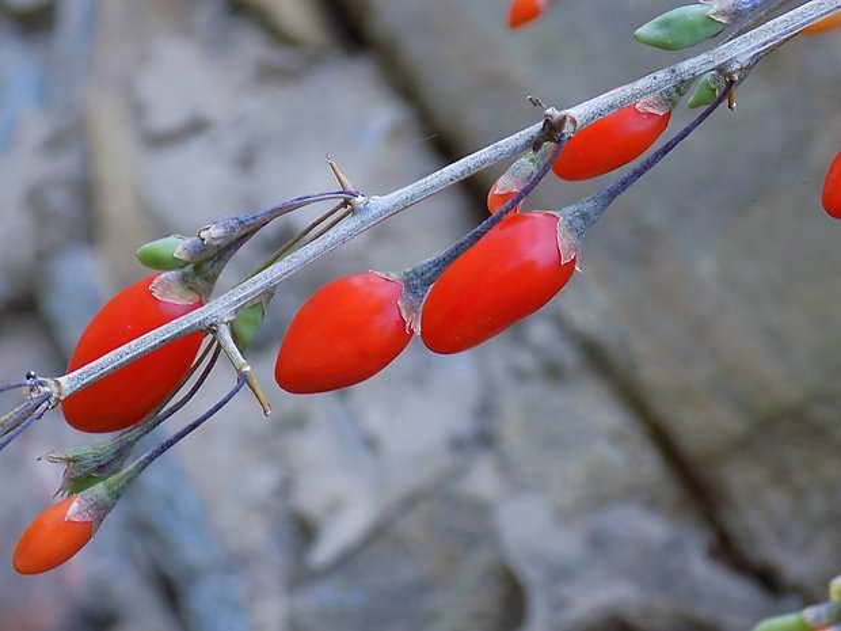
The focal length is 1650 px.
the green bud at (x=162, y=254) depth value (centimetres):
17
the thin stem at (x=621, y=185) distance from lens (centimetres):
16
depth reading for the thorn at (x=240, y=364) (centimetres):
16
measured depth of the ripe red berry at (x=139, y=373) (centimetres):
16
point (x=571, y=231) camera range (centimetres):
16
point (x=604, y=147) distance from viewpoint (centimetres):
16
depth reading for the orange berry at (x=50, y=539) (centimetres):
16
